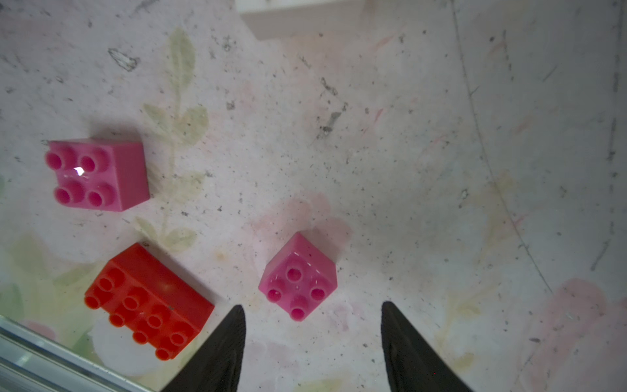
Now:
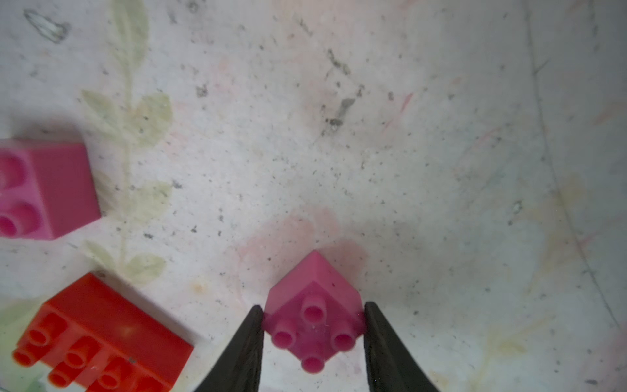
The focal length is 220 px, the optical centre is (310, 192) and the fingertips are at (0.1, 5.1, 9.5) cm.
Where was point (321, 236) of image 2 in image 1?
[316, 215]
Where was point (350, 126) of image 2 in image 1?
[337, 132]
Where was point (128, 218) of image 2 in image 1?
[170, 199]
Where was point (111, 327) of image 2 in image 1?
[155, 283]
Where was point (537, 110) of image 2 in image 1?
[473, 121]
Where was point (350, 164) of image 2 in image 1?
[338, 160]
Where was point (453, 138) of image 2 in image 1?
[413, 141]
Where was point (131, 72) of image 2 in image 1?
[180, 91]
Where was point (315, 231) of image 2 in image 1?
[311, 211]
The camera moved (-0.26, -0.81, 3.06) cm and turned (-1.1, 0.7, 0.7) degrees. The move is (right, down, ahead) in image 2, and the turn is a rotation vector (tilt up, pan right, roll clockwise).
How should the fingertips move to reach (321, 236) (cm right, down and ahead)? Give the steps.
Same point in image 1: (316, 215)
Lens distortion: small
Without the rotation = (316, 215) rotated by (1.1, -0.7, -0.7) degrees = (314, 211)
Parallax in y = 211 − 236 = -25 px
Pixels from centre = 211 − 192 = 19 px
Depth = (focal length × move down − pixels from centre × move ahead) ÷ parallax = (220 × (-0.81) − 19 × 3.06) ÷ (-25) = (-178.2 − 58.14) ÷ (-25) = -236.34 ÷ (-25) = 9.5 cm
Right of the camera = (x − centre x) × depth ÷ focal length = (321 − 310) × 9.5 ÷ 220 = 0.5 cm
Down from the camera = (y − centre y) × depth ÷ focal length = (236 − 192) × 9.5 ÷ 220 = 1.9 cm
Offset = (right, down, depth) − fingertips = (0.5, 1.9, 9.5) − (0.1, 5.1, 9.5) = (0.4, -3.2, 0.0) cm
Between the fingers? no
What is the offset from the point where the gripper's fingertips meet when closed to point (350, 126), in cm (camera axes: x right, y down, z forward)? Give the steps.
Same point in image 1: (337, 132)
Lens distortion: small
Without the rotation = (337, 132) rotated by (1.1, -0.7, -0.7) degrees = (334, 127)
Parallax in x = 334 − 350 = -16 px
Pixels from centre = 334 − 310 = 24 px
Depth = (focal length × move right − pixels from centre × move ahead) ÷ parallax = (220 × (-0.26) − 24 × 3.06) ÷ (-16) = (-57.2 − 73.44) ÷ (-16) = -130.64 ÷ (-16) = 8.2 cm
Right of the camera ≈ 1.5 cm
Down from the camera ≈ -2.3 cm
Offset = (right, down, depth) − fingertips = (1.5, -2.3, 8.2) − (0.1, 5.1, 9.5) = (1.4, -7.4, -1.3) cm
Between the fingers? no
